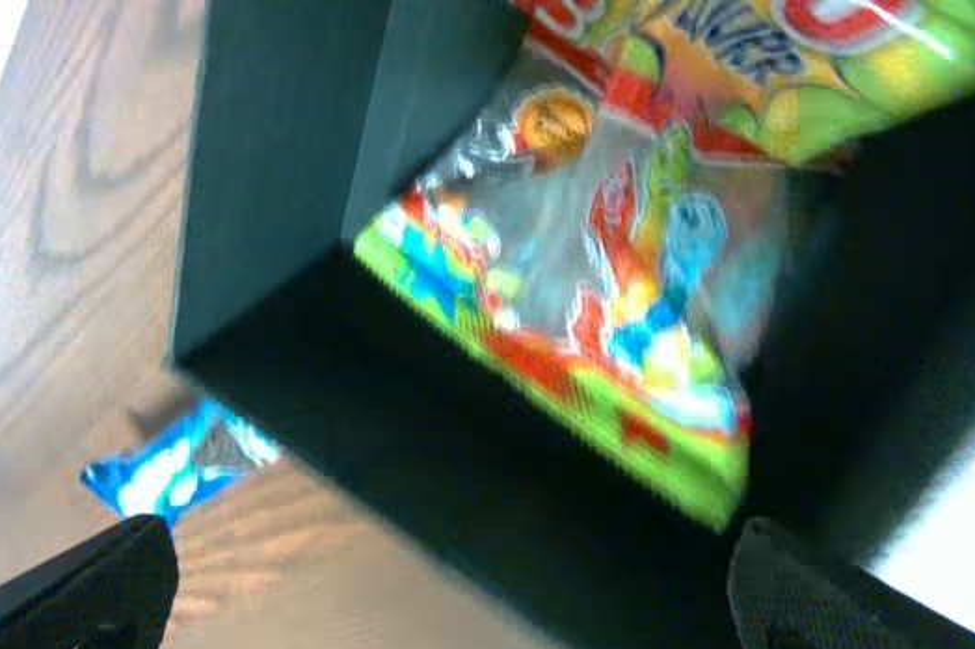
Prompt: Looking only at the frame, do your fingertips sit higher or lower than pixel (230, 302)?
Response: lower

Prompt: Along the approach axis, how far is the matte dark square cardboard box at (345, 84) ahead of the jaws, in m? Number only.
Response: 0.167

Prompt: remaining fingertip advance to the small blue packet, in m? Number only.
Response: 0.166

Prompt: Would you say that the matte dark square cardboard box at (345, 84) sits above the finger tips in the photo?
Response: yes

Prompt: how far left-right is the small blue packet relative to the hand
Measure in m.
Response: left 0.143

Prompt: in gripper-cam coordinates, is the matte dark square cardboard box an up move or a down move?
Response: up

